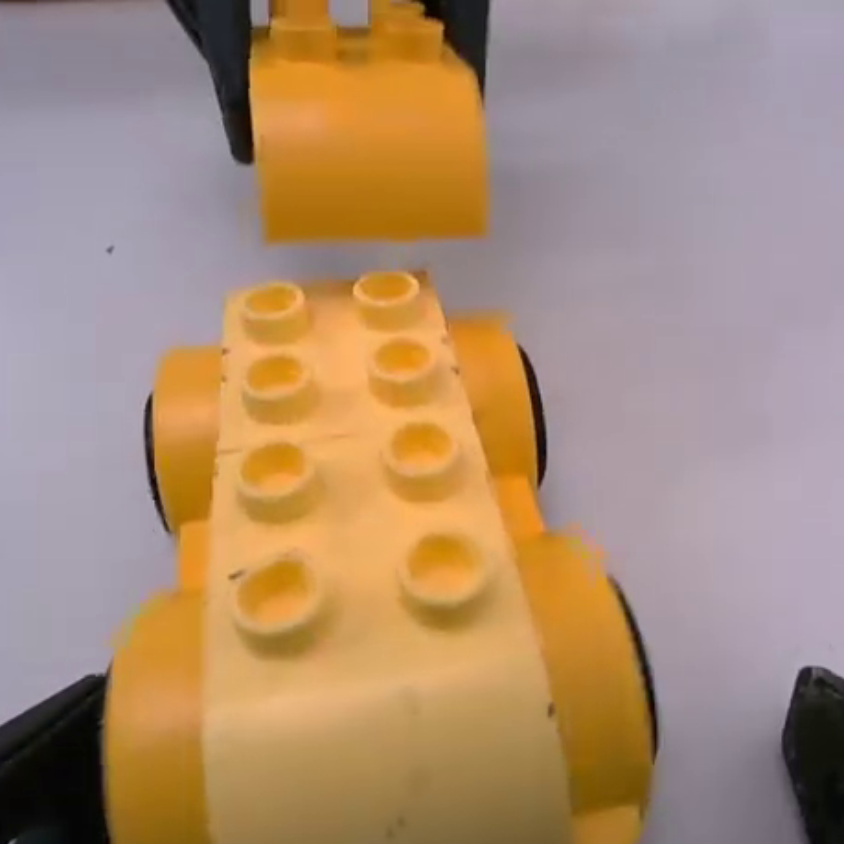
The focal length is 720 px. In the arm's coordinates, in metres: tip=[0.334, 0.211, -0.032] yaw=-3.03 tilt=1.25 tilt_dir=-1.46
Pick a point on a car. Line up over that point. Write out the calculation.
Car: pixel (346, 480)
Where the gripper would land: (456, 714)
Gap right in the picture ≈ -0.013 m
Gap up in the picture ≈ 0.013 m
Picture right, in the arm's axes = (cos(yaw), sin(yaw)) = (cos(-3.03), sin(-3.03)) = (-0.994, -0.111)
Picture up, in the arm's axes = (-sin(yaw), cos(yaw)) = (0.111, -0.994)
Move = gap right × picture right + gap up × picture up = -0.013 × (-0.994, -0.111) + 0.013 × (0.111, -0.994) = (0.014, -0.011) m
Target = tip + move = (0.334, 0.211) + (0.014, -0.011) = (0.348, 0.200) m
Length of the move = √(0.014² + (-0.011)²) = 0.018 m
Lined up before moving (within 0.02 m)? 0.018 < 0.02, so yes
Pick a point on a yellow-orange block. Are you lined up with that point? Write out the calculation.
Yellow-orange block: pixel (372, 157)
Where the gripper would land: (456, 714)
Gap right in the picture ≈ -0.012 m
Gap up in the picture ≈ 0.055 m
Picture right, in the arm's axes = (cos(yaw), sin(yaw)) = (cos(-3.03), sin(-3.03)) = (-0.994, -0.111)
Picture up, in the arm's axes = (-sin(yaw), cos(yaw)) = (0.111, -0.994)
Move = gap right × picture right + gap up × picture up = -0.012 × (-0.994, -0.111) + 0.055 × (0.111, -0.994) = (0.018, -0.053) m
Target = tip + move = (0.334, 0.211) + (0.018, -0.053) = (0.352, 0.158) m
Length of the move = √(0.018² + (-0.053)²) = 0.056 m
Lined up (within 0.02 m)? 0.056 ≥ 0.02, so no
